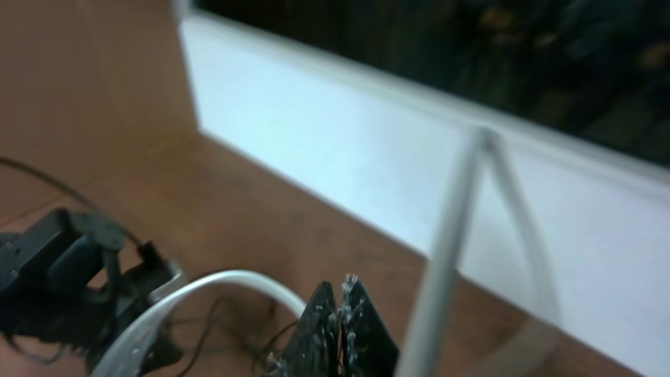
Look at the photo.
Between pixel (148, 186) and pixel (528, 198), the object deeper in the scene is pixel (148, 186).
A straight line from pixel (209, 47) to pixel (148, 186) would be 17.5in long.
The scene depth at pixel (46, 124) is 32.5in.
Along the camera's viewing axis, pixel (128, 80) is 36.3in out.
From the look of it, pixel (173, 295) is 16.6in from the camera.
